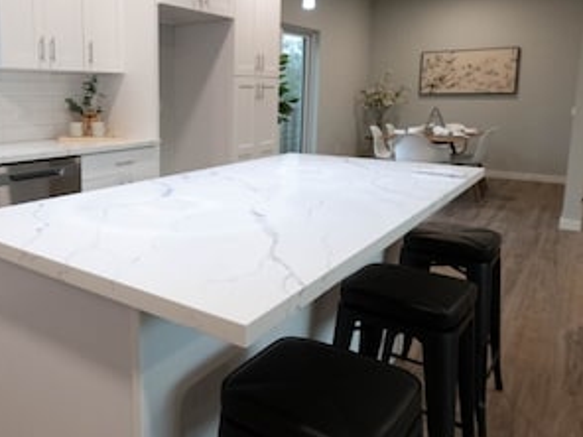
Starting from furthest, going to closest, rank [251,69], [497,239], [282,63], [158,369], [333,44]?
[333,44]
[282,63]
[251,69]
[497,239]
[158,369]

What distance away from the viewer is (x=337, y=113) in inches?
303

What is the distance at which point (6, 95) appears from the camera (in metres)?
2.93

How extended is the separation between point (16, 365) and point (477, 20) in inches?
320

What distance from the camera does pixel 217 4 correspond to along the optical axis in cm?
377

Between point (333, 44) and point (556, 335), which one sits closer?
point (556, 335)

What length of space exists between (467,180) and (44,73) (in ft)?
8.49

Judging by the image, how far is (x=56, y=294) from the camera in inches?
43.0

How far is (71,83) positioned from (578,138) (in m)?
4.38

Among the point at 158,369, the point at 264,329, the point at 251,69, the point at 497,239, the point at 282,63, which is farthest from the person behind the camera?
the point at 282,63

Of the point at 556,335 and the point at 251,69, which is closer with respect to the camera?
the point at 556,335

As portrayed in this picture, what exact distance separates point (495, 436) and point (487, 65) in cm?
683

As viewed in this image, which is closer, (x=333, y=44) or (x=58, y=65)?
(x=58, y=65)

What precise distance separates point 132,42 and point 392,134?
3.96m

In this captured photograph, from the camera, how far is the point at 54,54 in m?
2.87

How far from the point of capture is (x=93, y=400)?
109 centimetres

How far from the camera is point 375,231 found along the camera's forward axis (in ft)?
4.59

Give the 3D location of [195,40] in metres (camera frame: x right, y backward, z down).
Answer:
(-0.79, -4.11, -1.47)

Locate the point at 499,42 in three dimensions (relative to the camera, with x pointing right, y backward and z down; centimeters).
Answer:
(280, -795, -251)

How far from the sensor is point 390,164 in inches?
109

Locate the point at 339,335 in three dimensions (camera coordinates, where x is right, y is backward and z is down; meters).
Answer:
(0.13, -1.72, 0.36)

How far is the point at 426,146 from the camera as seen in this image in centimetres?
574

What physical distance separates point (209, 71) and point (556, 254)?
3048 mm
